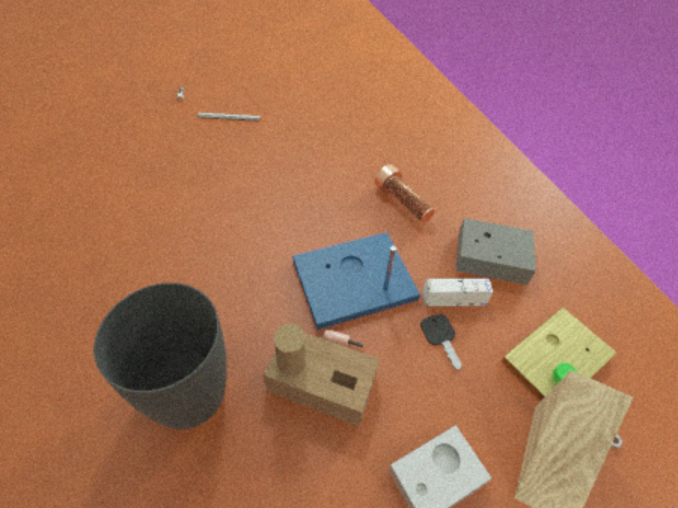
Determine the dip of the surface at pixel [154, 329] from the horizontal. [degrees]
85

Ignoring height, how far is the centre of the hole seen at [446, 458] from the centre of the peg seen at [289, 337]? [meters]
0.137

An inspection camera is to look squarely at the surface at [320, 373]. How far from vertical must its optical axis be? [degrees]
0

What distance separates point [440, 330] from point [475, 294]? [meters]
0.048

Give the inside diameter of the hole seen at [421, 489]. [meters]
0.008

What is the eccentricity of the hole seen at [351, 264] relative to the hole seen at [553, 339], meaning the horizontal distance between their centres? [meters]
0.198

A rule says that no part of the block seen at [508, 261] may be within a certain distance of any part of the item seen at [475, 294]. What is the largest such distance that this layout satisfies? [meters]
0.020

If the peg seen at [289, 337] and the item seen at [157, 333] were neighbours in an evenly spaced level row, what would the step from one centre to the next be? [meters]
0.088

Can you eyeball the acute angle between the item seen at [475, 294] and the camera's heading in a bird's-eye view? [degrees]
86

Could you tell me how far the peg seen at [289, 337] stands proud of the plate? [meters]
0.042

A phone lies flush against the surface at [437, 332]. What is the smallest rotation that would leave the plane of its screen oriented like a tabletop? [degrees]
0

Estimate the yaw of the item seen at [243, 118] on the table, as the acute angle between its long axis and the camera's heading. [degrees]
90

